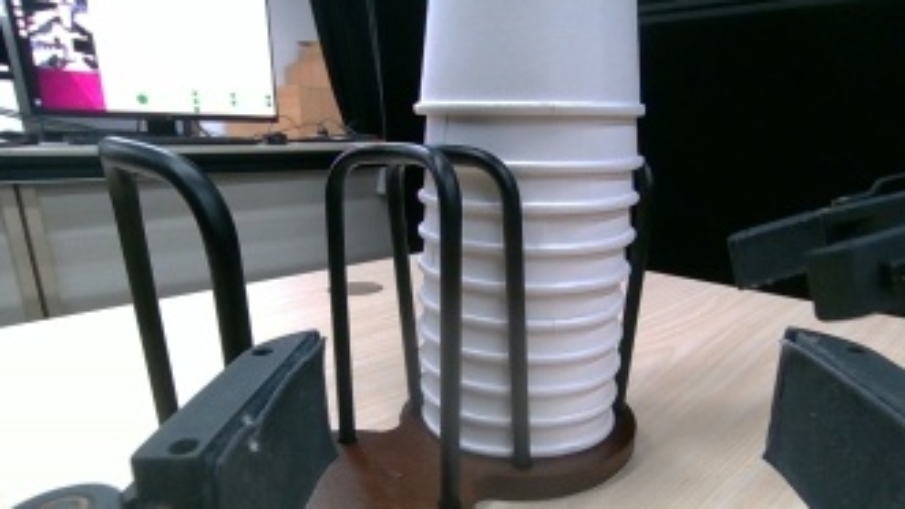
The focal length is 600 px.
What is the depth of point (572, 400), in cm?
23.0
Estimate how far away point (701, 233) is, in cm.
76.1
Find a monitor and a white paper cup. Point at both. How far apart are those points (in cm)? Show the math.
Monitor: at (159, 58), depth ≈ 151.2 cm
White paper cup: at (515, 47), depth ≈ 19.3 cm
Offset across the image ≈ 104.9 cm
Depth offset = 151.2 - 19.3 = 131.9 cm
Total distance = √(offset across the image² + depth offset²) = √(104.9² + 131.9²) = 168.5 cm
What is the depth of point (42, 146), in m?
1.185
